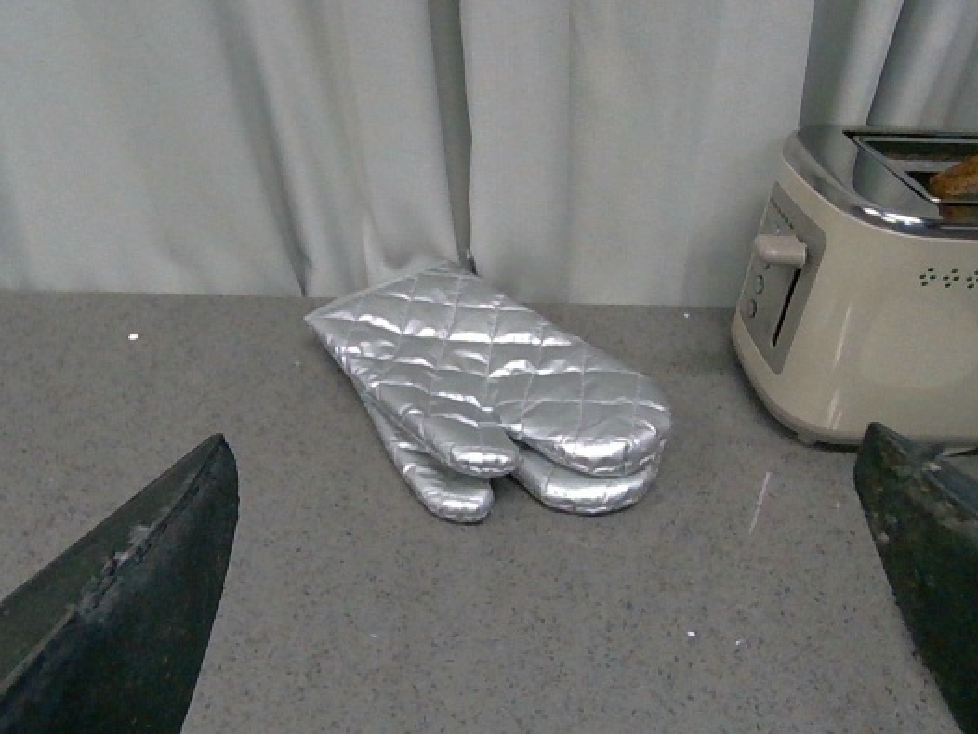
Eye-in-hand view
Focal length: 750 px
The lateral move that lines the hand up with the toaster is 0.255 m right.
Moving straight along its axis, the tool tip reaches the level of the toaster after 0.309 m.
